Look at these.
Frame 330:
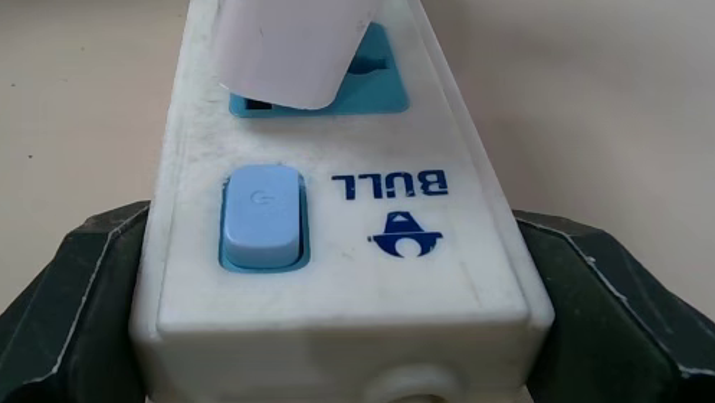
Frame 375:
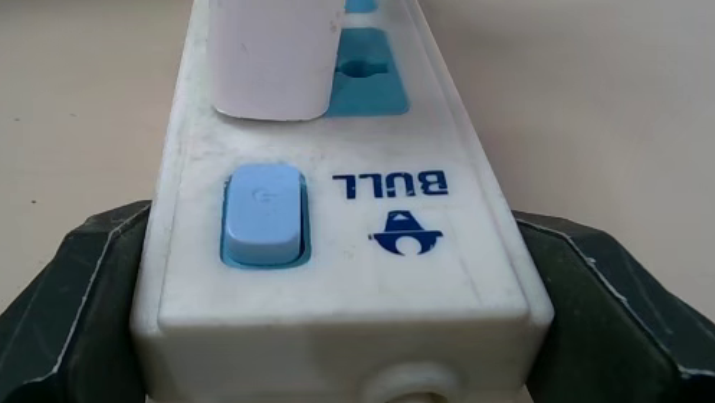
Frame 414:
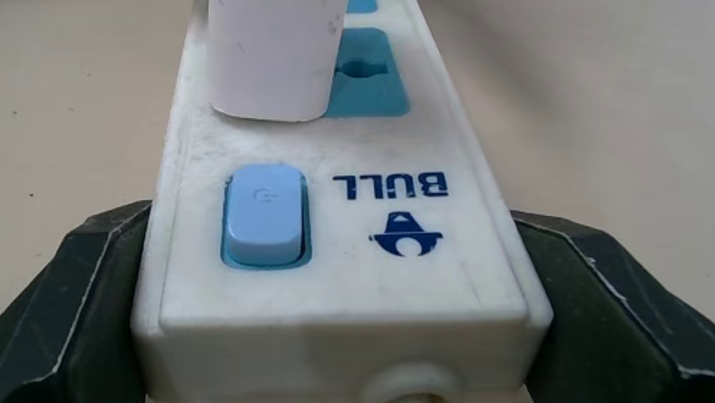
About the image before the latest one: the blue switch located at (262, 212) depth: 8.0cm.
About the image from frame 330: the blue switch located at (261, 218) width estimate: 1.2cm.
